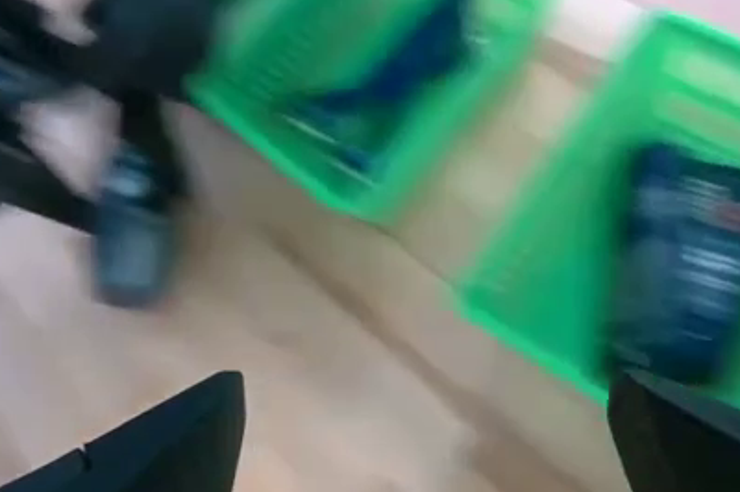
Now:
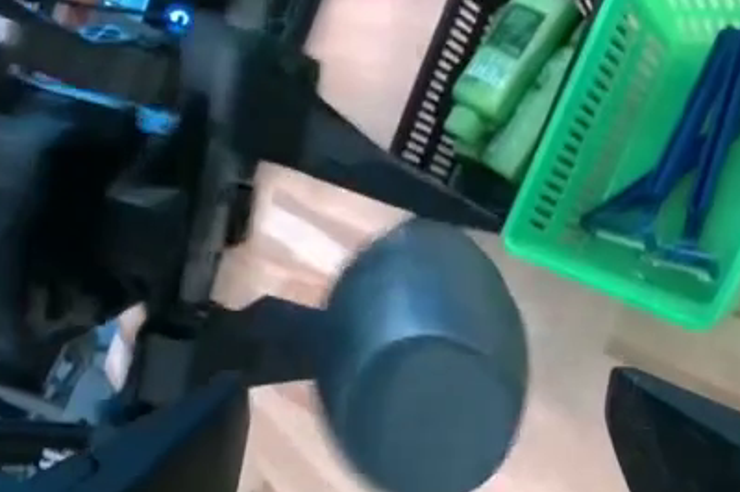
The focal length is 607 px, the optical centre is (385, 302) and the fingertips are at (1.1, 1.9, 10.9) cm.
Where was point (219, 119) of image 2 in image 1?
out of view
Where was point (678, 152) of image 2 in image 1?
[375, 71]
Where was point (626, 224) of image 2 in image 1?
[317, 117]
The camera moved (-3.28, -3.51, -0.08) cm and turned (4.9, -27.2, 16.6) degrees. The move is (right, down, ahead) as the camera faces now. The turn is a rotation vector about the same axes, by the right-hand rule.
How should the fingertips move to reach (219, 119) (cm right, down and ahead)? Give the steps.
In image 1: out of view, so can't triangulate
Estimated depth ≈ 16.7 cm
Right of the camera = (x − centre x) × depth ÷ focal length = (219 − 385) × 16.7 ÷ 607 = -4.6 cm
Down from the camera = (y − centre y) × depth ÷ focal length = (119 − 302) × 16.7 ÷ 607 = -5.0 cm
Offset = (right, down, depth) − fingertips = (-4.6, -5.0, 16.7) − (1.1, 1.9, 10.9) = (-5.7, -6.9, 5.8) cm
Would closing now pinch that exact spot? no
